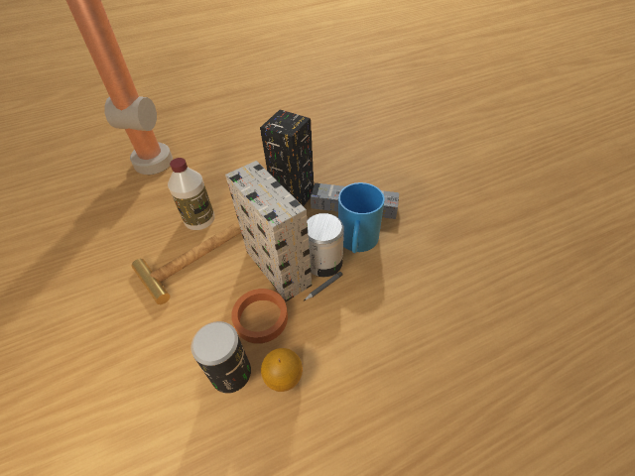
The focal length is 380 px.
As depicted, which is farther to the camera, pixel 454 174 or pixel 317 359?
pixel 454 174

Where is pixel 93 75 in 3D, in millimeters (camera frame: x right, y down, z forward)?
(-773, -561, 1313)

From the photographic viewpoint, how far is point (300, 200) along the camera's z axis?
0.843 metres

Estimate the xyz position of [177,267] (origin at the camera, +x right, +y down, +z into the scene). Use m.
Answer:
(-0.276, 0.058, 0.747)

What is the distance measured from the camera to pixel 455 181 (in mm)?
911

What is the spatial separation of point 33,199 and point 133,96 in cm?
36.3

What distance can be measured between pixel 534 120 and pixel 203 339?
41.18 inches

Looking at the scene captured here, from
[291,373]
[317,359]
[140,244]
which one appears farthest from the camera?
[140,244]

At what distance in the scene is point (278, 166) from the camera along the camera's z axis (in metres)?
0.784

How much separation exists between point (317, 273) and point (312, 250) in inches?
2.61

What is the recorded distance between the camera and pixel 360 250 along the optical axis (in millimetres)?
778

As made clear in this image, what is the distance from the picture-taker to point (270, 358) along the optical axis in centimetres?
58.3

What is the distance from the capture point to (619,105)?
1.101 metres

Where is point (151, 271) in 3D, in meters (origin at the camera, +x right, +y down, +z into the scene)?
(-0.324, 0.065, 0.741)

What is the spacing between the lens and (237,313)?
2.200ft

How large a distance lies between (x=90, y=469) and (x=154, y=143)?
68.9 cm

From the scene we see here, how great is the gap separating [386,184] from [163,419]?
0.659 meters

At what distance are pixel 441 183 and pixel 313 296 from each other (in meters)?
0.433

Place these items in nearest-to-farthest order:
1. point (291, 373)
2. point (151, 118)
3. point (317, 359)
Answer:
point (291, 373)
point (317, 359)
point (151, 118)

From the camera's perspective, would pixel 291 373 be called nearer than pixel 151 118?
Yes

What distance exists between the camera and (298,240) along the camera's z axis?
0.610 m

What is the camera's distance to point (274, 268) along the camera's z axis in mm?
660
